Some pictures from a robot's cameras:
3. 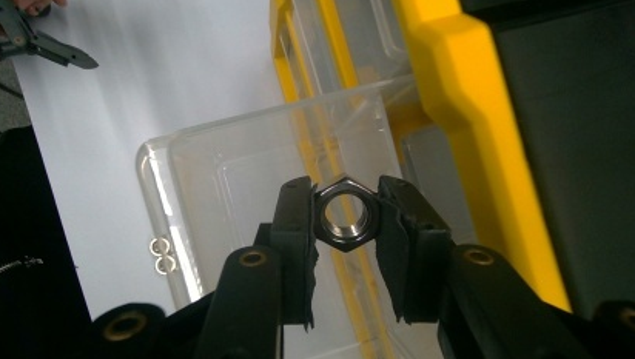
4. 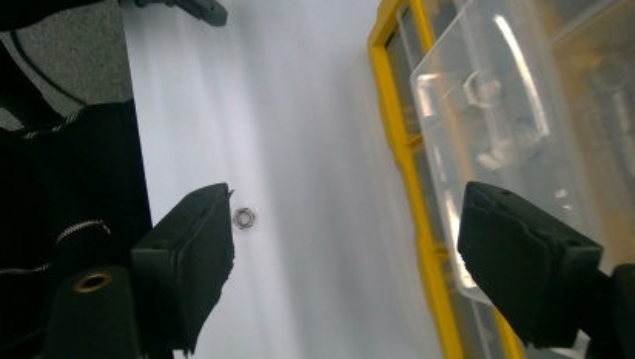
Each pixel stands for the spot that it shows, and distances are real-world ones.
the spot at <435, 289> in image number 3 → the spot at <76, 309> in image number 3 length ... 47 centimeters
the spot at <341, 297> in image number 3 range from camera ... 40 centimeters
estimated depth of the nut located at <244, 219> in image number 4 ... 35 centimeters
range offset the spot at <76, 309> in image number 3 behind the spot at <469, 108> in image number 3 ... 30 centimeters
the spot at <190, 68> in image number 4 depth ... 37 centimeters
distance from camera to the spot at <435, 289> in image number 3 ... 8 centimeters
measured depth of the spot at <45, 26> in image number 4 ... 97 centimeters
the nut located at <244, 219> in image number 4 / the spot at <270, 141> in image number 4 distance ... 9 centimeters
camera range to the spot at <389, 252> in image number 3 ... 9 centimeters
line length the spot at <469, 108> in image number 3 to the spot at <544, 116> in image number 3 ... 2 centimeters
